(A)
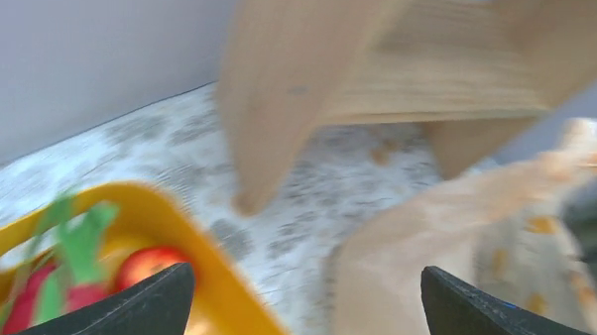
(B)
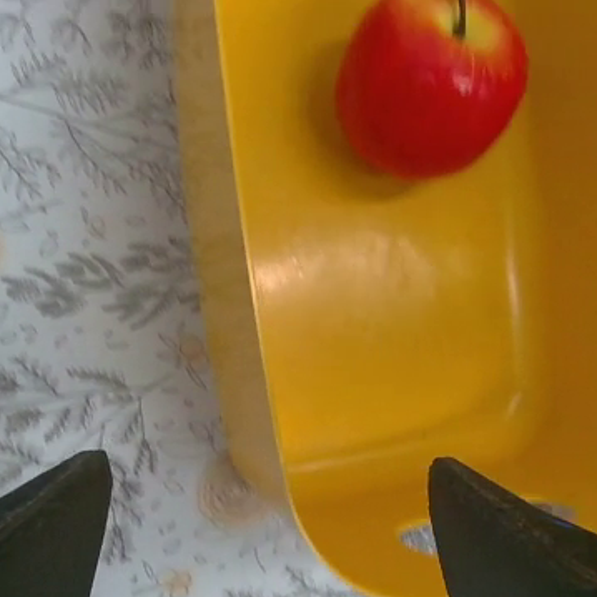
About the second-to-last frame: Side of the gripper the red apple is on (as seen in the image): left
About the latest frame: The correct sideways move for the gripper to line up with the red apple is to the right.
